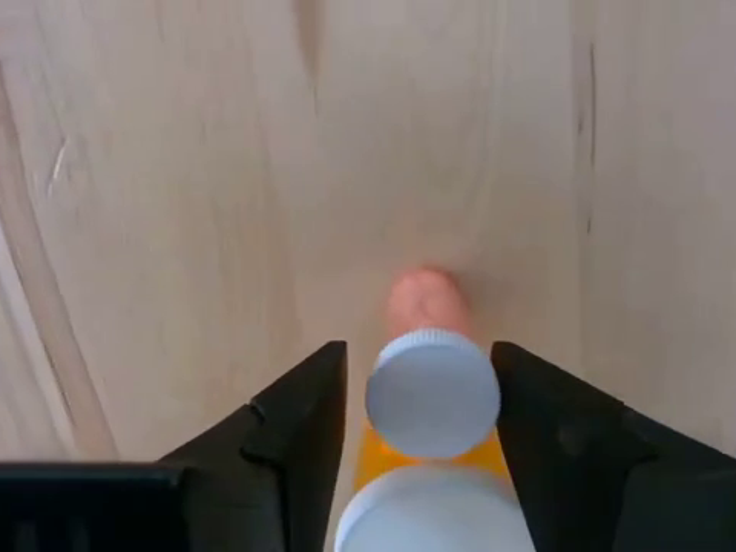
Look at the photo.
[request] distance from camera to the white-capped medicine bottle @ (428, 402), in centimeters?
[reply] 10
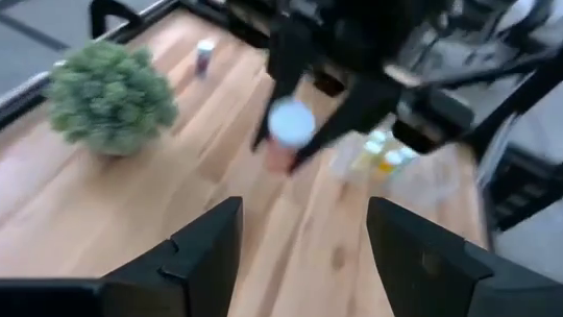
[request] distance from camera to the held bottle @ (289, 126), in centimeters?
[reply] 19
